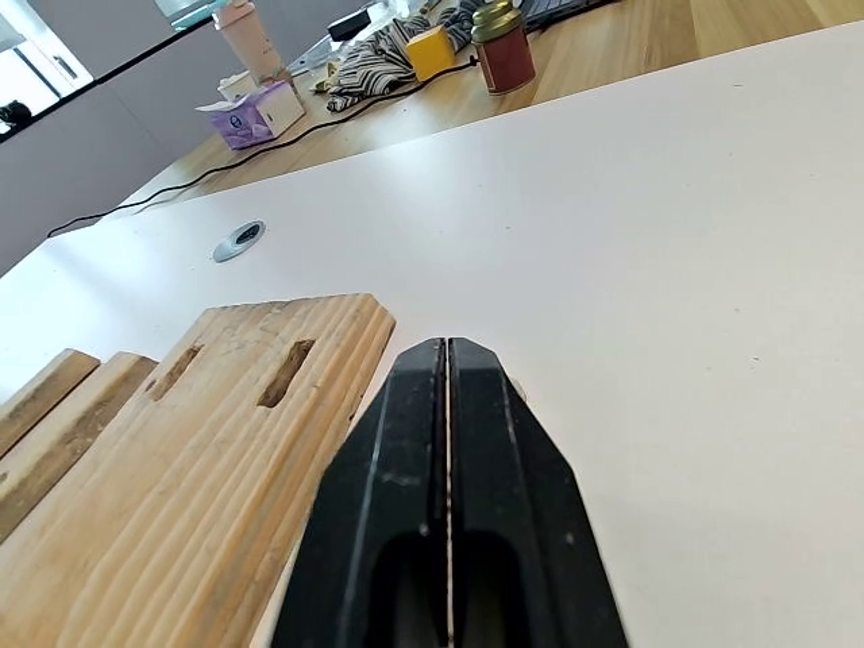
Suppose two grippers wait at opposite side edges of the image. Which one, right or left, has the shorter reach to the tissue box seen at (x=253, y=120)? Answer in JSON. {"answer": "left"}
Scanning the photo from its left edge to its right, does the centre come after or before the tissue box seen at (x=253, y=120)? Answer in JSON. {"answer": "after"}
